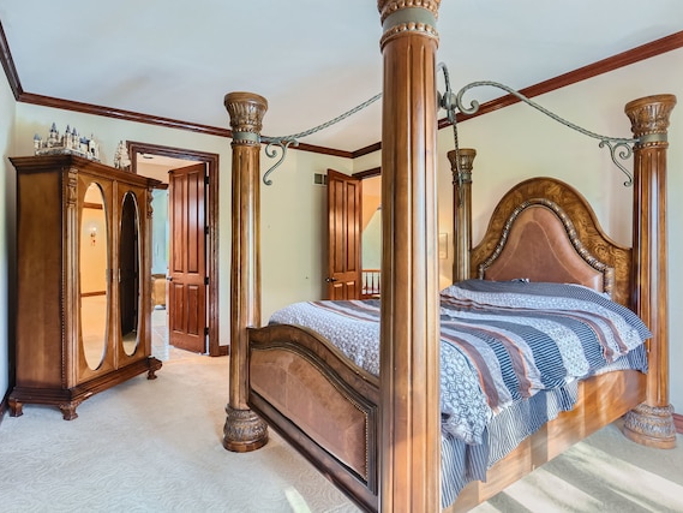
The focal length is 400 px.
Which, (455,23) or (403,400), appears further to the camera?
(455,23)

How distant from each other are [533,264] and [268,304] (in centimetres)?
313

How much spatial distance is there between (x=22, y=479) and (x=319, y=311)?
1758 millimetres

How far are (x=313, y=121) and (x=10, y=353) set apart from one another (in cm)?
335

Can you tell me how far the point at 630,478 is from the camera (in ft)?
6.67

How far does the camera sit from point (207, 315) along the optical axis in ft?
15.3

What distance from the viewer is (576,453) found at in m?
2.31

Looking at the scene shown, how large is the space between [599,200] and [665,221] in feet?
1.97

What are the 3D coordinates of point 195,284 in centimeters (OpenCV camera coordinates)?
(-172, 33, 480)

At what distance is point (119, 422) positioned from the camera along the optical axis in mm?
2841

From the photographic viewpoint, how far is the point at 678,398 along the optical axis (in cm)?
260

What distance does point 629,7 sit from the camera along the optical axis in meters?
2.28

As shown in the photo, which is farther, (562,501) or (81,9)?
(81,9)

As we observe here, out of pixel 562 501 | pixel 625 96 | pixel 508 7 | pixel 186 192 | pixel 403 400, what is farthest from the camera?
pixel 186 192

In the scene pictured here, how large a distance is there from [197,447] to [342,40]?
2.72m

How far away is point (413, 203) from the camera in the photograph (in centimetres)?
115

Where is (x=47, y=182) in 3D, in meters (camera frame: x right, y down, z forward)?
(-2.15, -0.55, 3.00)

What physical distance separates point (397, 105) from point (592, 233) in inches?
90.8

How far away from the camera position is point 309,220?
5.30 meters

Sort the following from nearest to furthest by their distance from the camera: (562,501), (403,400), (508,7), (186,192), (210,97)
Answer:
(403,400), (562,501), (508,7), (210,97), (186,192)

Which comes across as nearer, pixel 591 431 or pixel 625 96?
pixel 591 431

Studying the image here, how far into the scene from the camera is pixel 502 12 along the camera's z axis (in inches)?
91.4

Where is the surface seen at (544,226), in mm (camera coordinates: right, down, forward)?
(1556, -230, 3072)
